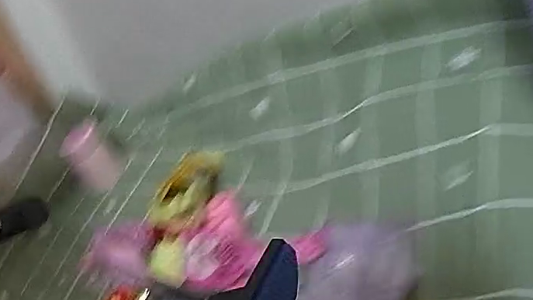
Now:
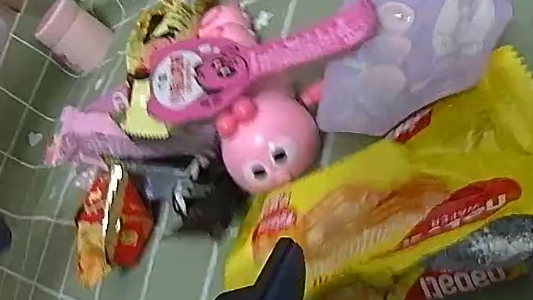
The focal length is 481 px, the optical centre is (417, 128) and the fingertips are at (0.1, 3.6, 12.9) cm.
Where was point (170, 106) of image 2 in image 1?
[196, 276]
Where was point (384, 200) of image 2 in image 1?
out of view
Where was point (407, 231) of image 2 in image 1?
out of view
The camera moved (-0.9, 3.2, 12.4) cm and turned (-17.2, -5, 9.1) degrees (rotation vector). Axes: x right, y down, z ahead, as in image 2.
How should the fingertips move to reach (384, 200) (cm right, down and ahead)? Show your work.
Same point in image 1: out of view, so can't triangulate
Depth by eye ≈ 13.5 cm
Right of the camera = (x - centre x) · depth / focal length = (384 - 417) · 13.5 / 481 = -0.9 cm
Down from the camera = (y - centre y) · depth / focal length = (200 - 128) · 13.5 / 481 = 2.0 cm
From the fingertips = (right, down, depth) - fingertips = (-0.9, 2.0, 13.5) - (0.1, 3.6, 12.9) = (-1.0, -1.6, 0.6) cm
Between the fingers? maybe
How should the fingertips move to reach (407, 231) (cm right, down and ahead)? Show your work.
Same point in image 1: out of view, so can't triangulate
Depth by eye ≈ 12.6 cm
Right of the camera = (x - centre x) · depth / focal length = (407 - 417) · 12.6 / 481 = -0.3 cm
Down from the camera = (y - centre y) · depth / focal length = (231 - 128) · 12.6 / 481 = 2.7 cm
From the fingertips = (right, down, depth) - fingertips = (-0.3, 2.7, 12.6) - (0.1, 3.6, 12.9) = (-0.4, -0.9, -0.3) cm
Between the fingers? yes
